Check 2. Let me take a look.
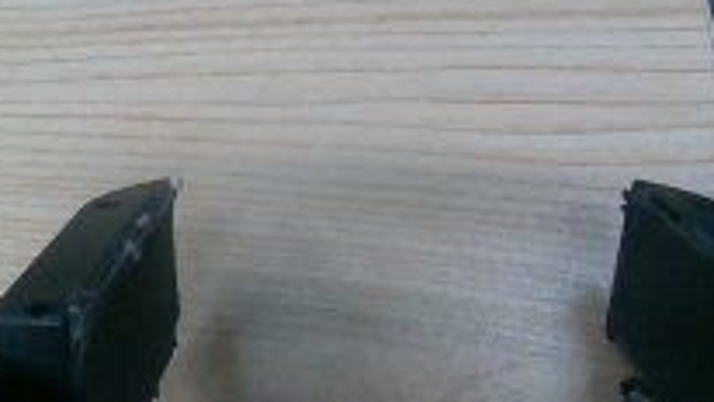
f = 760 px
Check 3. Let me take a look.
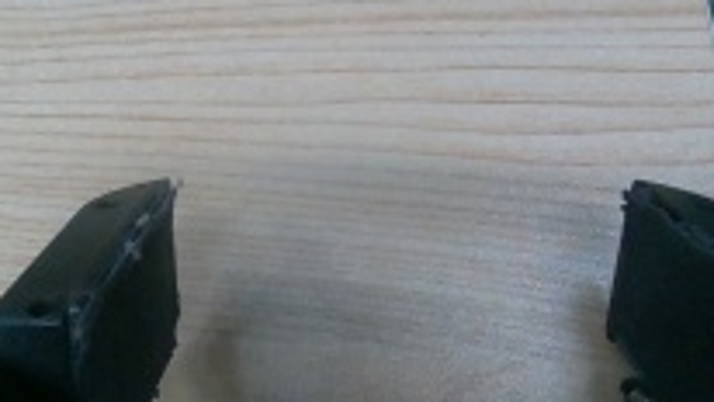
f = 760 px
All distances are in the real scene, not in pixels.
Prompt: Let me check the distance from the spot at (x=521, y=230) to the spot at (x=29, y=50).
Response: 3.9 inches.

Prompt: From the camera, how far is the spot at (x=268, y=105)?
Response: 5.3 inches.

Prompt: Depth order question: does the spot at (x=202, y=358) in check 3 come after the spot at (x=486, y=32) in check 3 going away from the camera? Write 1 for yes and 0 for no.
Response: 0

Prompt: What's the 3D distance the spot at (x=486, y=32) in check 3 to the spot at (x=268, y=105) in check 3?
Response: 1.7 inches.

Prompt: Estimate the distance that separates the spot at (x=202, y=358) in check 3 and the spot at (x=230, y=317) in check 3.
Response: 0.3 inches.

